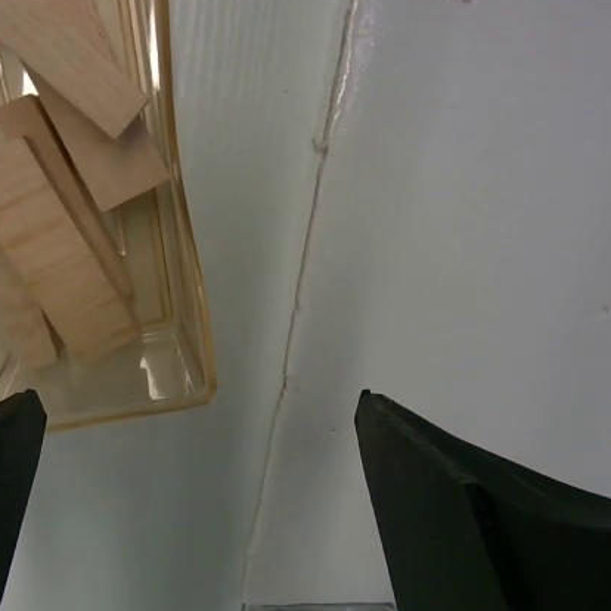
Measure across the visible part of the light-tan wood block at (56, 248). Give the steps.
True size ~ 2.4 cm
Edge pixels: (17, 272), (80, 234)
Apparent size = sqrt((80 - 17)**2 + (272 - 234)**2) = 74 px
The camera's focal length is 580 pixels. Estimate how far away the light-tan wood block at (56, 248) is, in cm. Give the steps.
Depth = focal length * true size / apparent size = 580 * 2.4 / 74 = 18.8 cm
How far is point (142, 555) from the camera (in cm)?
27.7
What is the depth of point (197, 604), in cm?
29.2
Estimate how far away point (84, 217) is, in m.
0.196
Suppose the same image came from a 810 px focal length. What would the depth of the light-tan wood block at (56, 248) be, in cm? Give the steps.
Depth = focal length * true size / apparent size = 810 * 2.4 / 74 = 26.3 cm
